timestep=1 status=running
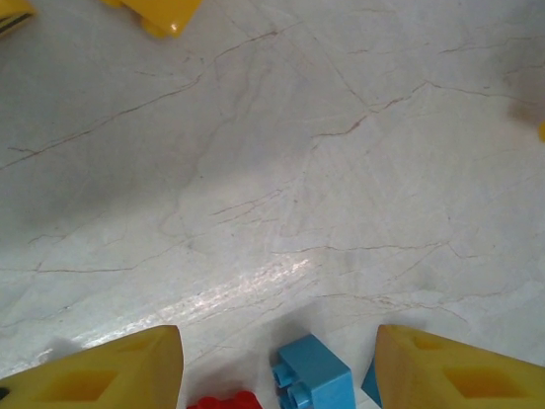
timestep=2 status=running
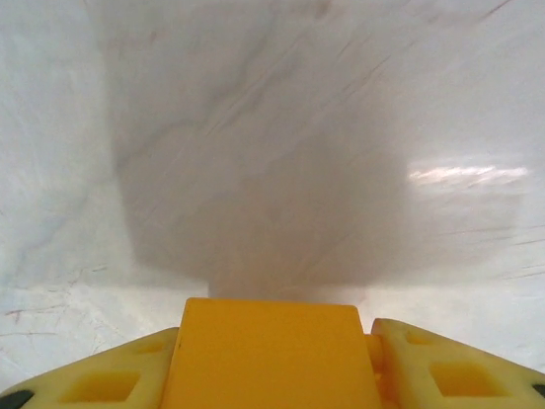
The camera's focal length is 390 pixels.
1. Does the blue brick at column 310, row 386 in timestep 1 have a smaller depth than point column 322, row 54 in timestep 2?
nope
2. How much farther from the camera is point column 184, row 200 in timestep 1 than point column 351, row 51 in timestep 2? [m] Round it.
0.07 meters
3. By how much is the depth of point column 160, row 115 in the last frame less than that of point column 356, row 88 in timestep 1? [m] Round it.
0.08 meters
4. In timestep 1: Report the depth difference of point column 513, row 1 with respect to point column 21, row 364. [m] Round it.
around 0.07 meters
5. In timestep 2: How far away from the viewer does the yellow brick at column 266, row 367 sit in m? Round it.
around 0.07 meters
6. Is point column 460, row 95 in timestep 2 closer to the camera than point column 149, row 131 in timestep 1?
yep
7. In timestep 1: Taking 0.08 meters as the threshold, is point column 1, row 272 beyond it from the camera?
yep
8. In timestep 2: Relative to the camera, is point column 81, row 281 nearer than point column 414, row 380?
nope
